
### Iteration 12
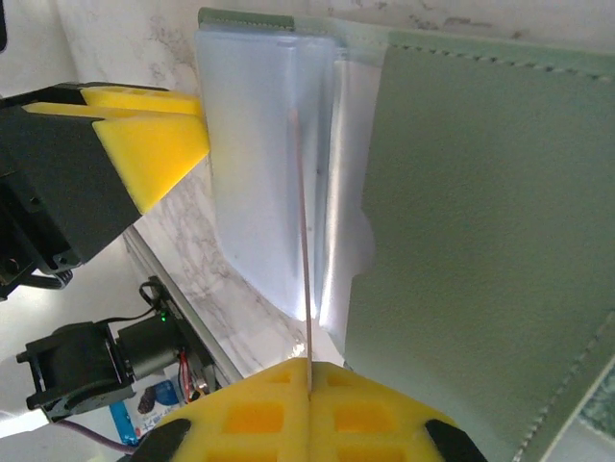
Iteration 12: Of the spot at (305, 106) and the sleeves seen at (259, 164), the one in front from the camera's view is the spot at (305, 106).
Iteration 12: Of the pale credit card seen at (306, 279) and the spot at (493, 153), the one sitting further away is the pale credit card seen at (306, 279).

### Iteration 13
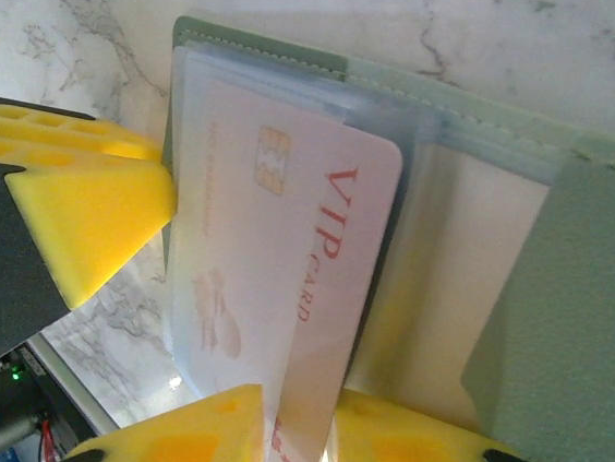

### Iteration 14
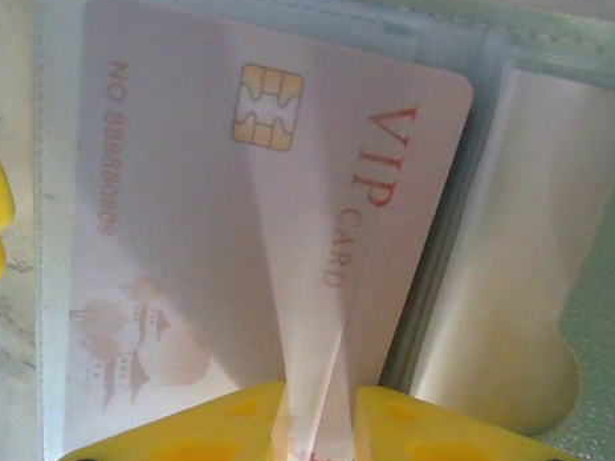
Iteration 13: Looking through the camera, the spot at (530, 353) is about 67 mm away.
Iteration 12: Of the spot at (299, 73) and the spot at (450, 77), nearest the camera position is the spot at (450, 77).
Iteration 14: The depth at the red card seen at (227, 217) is 82 mm.
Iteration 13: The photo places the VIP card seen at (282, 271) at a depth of 87 mm.
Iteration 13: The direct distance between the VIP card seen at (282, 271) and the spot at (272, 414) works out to 34 mm.
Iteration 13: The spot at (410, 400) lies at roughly 86 mm from the camera.
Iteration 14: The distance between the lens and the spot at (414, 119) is 69 mm.
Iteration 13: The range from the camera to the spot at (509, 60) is 68 mm.
